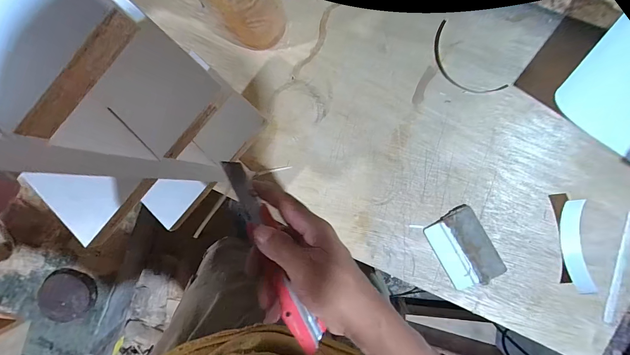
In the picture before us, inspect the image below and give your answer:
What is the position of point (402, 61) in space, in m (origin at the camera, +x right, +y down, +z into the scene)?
(0.127, -0.168, 0.455)

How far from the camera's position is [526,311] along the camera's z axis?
0.45 meters

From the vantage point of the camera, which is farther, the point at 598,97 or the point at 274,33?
the point at 598,97

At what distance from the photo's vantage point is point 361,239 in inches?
18.68

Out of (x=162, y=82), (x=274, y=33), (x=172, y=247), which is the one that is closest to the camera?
(x=162, y=82)

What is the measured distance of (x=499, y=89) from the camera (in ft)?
1.46

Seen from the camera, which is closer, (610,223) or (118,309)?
(610,223)

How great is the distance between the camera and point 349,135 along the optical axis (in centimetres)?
47.0

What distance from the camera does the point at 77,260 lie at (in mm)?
928

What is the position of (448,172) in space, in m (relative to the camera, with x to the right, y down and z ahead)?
(0.196, -0.007, 0.461)

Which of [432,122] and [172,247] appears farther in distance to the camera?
[172,247]

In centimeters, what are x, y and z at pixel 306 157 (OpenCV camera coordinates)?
(-1.4, -3.2, 48.5)

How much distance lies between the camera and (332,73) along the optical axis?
469mm

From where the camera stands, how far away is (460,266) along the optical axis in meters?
0.46

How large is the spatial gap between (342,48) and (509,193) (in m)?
0.32

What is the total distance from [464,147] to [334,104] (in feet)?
0.65

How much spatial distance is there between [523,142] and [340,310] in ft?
1.24

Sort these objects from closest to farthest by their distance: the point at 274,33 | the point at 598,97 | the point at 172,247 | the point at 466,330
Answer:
the point at 274,33, the point at 598,97, the point at 466,330, the point at 172,247

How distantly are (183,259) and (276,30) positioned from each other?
104.8 centimetres

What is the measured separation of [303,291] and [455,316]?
0.94 meters

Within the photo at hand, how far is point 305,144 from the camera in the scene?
483 mm

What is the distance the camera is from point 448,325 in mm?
1089

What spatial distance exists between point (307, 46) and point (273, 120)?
123mm
